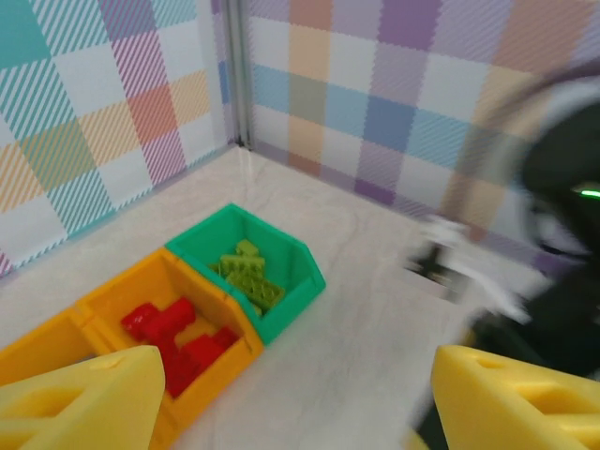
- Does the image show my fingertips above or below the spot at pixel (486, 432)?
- The fingertips appear above the spot at pixel (486, 432) in the image.
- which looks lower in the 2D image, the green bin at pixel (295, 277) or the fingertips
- The fingertips are lower in the 2D image.
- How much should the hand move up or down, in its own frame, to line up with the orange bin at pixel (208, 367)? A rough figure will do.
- The gripper's vertical error to the orange bin at pixel (208, 367), expressed in its own frame, is 0.24 m down.
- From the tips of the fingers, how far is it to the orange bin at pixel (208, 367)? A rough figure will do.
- About 0.33 m from the orange bin at pixel (208, 367).
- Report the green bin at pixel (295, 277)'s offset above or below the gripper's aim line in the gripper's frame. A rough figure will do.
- The TCP, moving up or down in gripper coordinates to center on the green bin at pixel (295, 277), needs to go 0.22 m down.
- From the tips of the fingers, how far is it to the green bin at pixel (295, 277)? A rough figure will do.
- About 0.42 m from the green bin at pixel (295, 277).
